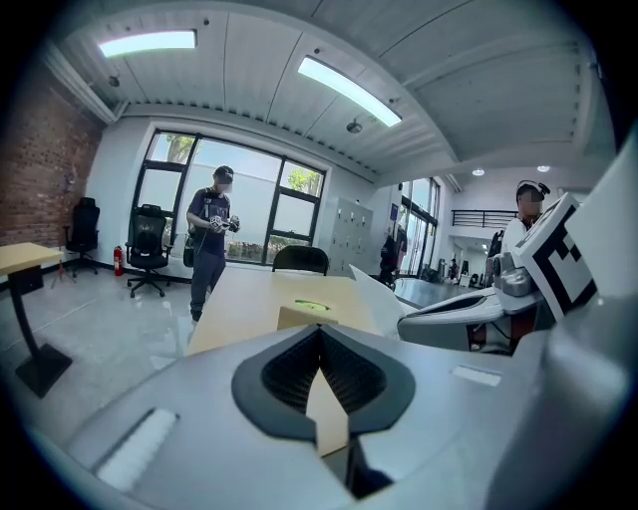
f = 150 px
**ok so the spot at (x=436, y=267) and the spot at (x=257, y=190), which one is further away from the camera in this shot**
The spot at (x=436, y=267).

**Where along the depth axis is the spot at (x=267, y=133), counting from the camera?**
About 1.89 metres.

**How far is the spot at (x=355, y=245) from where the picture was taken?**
About 2.50 metres.

